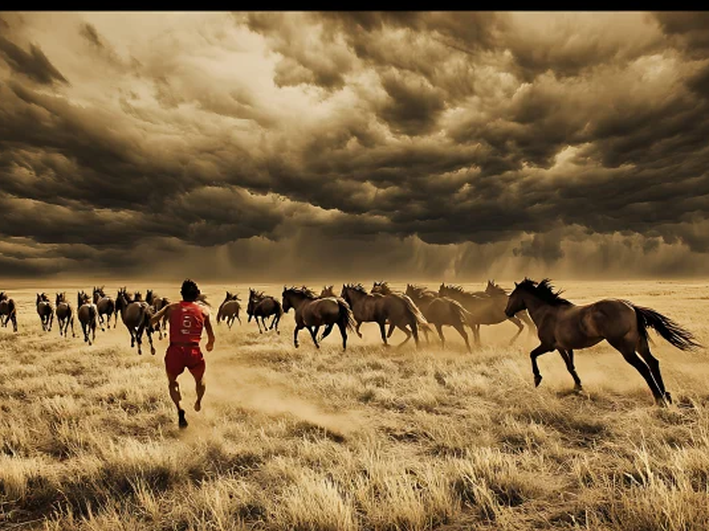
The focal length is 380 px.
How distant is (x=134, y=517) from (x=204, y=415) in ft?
12.3

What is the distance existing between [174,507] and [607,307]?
300 inches

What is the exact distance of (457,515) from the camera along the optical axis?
11.4ft

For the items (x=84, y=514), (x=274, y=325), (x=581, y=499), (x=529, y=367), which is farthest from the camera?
(x=274, y=325)

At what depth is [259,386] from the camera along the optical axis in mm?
10081

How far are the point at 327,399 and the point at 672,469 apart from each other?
6304 millimetres

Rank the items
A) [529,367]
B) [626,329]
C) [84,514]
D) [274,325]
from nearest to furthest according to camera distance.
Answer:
[84,514] < [626,329] < [529,367] < [274,325]

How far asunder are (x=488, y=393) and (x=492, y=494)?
4657 mm

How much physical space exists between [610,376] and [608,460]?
572 centimetres

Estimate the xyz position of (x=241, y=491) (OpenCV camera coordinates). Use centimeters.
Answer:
(-117, 244, 413)

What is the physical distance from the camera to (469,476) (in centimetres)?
418

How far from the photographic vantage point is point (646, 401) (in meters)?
6.64

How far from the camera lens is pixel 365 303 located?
1635 centimetres

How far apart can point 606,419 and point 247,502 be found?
576 centimetres

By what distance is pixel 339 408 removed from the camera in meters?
7.76

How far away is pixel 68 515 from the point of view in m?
3.93

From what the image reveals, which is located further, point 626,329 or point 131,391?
point 131,391

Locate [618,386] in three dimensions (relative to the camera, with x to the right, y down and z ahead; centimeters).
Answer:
(608, 280, 794)

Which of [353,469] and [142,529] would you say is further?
[353,469]

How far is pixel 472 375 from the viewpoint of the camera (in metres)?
9.56

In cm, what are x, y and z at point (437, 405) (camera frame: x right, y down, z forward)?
(175, 289, 745)

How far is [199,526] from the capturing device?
11.6 ft
